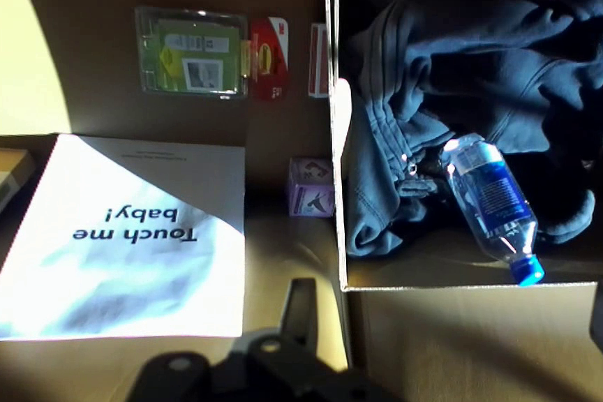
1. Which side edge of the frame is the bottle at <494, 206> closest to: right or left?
right
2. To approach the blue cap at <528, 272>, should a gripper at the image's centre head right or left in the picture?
right
